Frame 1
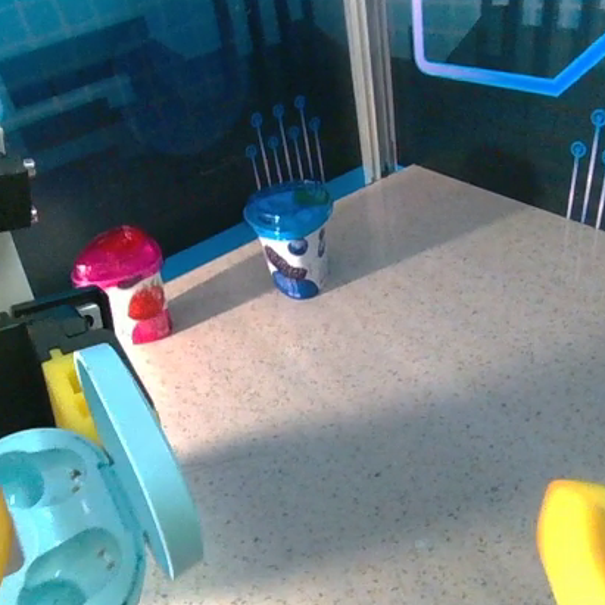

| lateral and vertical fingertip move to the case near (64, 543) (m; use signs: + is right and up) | -0.048, -0.037 |
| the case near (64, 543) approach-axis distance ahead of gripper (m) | 0.025 |
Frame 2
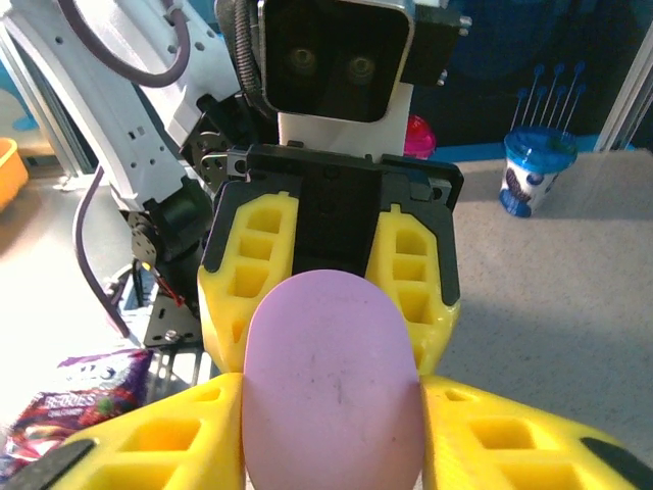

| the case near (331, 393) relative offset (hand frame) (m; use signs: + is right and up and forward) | 0.000, 0.006, -0.004 |
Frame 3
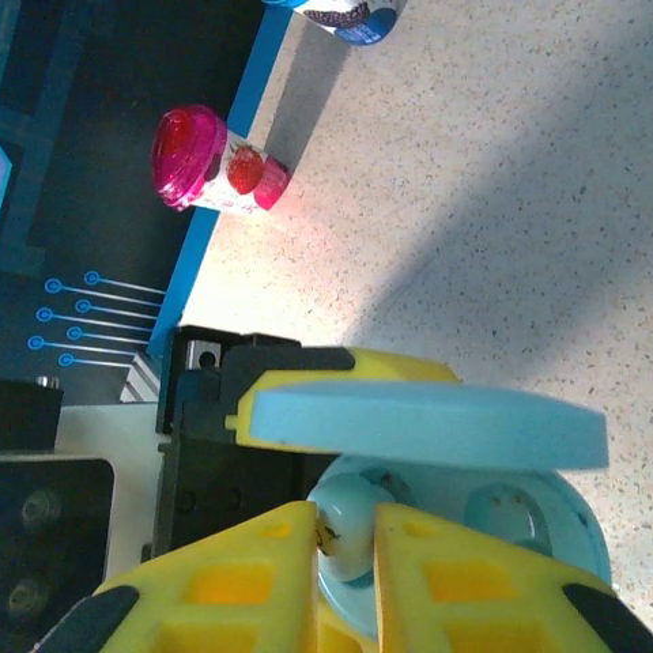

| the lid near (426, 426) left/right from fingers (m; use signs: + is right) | 0.010 |
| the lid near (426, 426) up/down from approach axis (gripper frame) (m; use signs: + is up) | 0.031 |
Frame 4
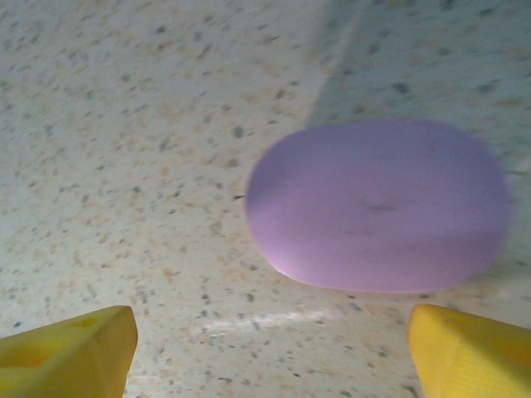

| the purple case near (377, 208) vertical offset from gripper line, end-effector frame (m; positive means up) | 0.043 |
